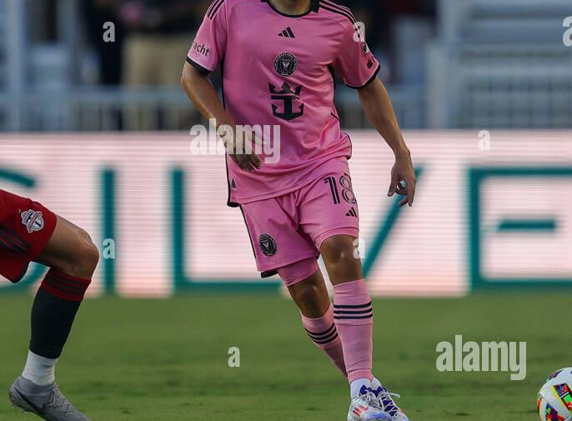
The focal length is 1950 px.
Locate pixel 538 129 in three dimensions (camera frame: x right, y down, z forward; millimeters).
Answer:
(2073, -665, 16067)

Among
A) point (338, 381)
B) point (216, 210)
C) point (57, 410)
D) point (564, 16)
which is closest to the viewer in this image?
point (57, 410)

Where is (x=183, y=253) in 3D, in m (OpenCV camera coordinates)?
(-0.85, 0.36, 16.08)

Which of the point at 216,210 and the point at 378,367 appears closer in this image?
the point at 378,367

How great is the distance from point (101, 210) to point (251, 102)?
7722 mm

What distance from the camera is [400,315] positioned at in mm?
14439

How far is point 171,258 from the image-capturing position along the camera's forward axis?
16.1 meters

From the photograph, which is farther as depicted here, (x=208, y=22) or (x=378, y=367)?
(x=378, y=367)

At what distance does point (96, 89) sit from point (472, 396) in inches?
338

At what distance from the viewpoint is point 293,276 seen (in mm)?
8603

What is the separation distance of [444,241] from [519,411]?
6.98 metres

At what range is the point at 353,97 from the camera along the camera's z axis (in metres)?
17.1

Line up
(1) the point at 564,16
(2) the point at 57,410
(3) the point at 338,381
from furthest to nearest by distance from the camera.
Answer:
1. (1) the point at 564,16
2. (3) the point at 338,381
3. (2) the point at 57,410

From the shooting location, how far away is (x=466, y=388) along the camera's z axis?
10.00 meters

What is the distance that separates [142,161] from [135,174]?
13cm

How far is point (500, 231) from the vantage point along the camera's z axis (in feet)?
51.9

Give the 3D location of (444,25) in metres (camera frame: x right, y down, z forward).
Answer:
(1.62, -1.89, 19.93)

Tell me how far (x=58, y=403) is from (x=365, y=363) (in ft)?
4.25

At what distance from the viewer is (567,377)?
313 inches

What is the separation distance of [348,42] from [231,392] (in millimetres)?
2163

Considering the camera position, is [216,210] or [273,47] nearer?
[273,47]

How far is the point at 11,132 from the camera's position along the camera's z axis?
16.5 m

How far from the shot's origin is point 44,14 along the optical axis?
23.7 meters
